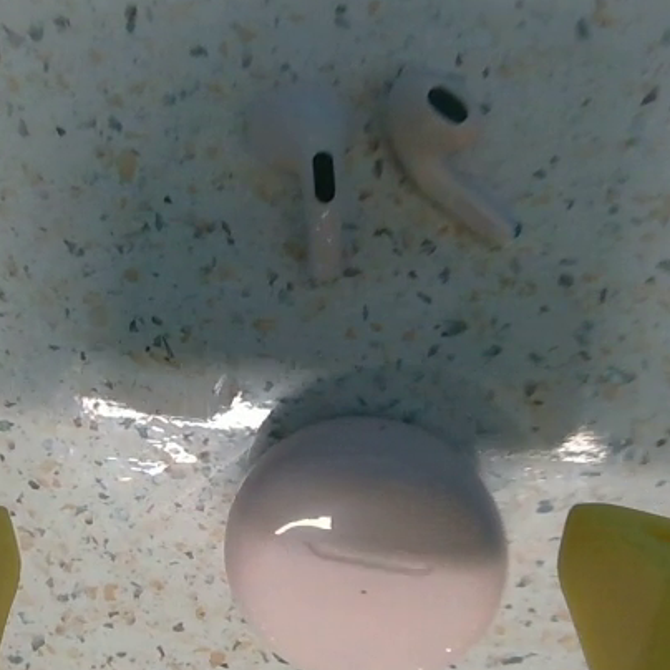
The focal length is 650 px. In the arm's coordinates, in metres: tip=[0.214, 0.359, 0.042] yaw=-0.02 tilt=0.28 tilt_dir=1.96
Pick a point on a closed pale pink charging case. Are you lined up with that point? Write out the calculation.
Closed pale pink charging case: at (367, 548)
Where the gripper would land: (298, 480)
Gap right in the picture ≈ 0.011 m
Gap up in the picture ≈ -0.011 m
Picture right, in the arm's axes = (cos(yaw), sin(yaw)) = (cos(-0.02), sin(-0.02)) = (1.000, -0.020)
Picture up, in the arm's axes = (-sin(yaw), cos(yaw)) = (0.020, 1.000)
Move = gap right × picture right + gap up × picture up = 0.011 × (1.000, -0.020) + (-0.011) × (0.020, 1.000) = (0.011, -0.011) m
Target = tip + move = (0.214, 0.359) + (0.011, -0.011) = (0.225, 0.348) m
Length of the move = √(0.011² + (-0.011)²) = 0.016 m
Lined up (within 0.02 m)? 0.016 < 0.02, so yes
